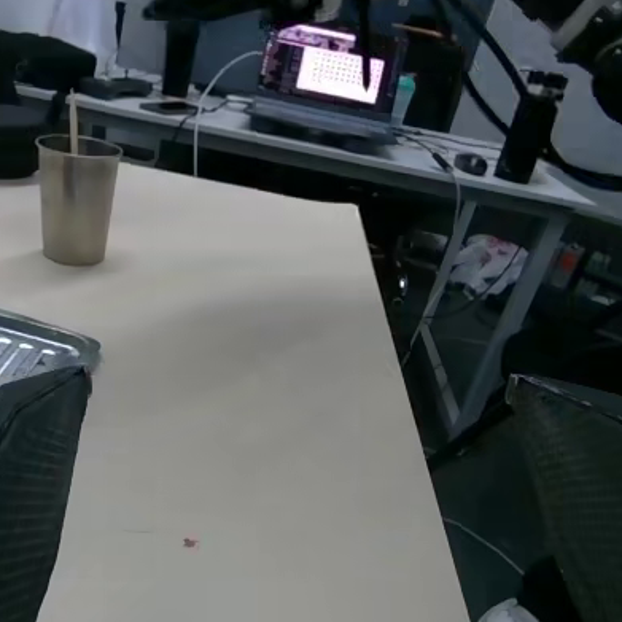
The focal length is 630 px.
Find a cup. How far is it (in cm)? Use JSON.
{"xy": [75, 183], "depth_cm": 45.2}
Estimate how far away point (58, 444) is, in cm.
8.8
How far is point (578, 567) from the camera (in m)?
0.08
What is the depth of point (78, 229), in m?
0.47
